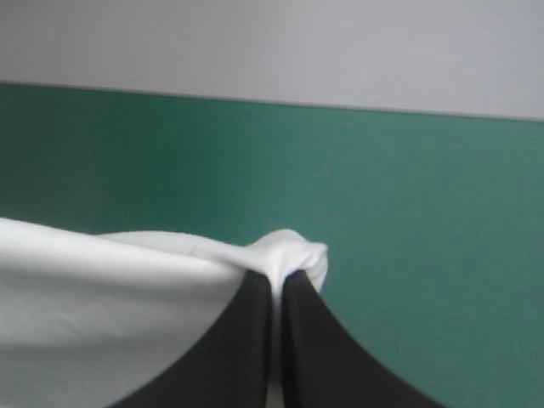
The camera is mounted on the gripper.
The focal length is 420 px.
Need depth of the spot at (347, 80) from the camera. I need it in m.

0.570

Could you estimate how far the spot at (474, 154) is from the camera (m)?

0.520

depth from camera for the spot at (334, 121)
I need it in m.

0.551

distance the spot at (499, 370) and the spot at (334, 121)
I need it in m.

0.328

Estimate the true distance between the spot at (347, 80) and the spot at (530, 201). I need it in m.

0.266

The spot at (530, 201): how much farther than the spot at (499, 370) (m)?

0.079

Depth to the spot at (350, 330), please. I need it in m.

0.435

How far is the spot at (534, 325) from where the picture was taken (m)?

0.427

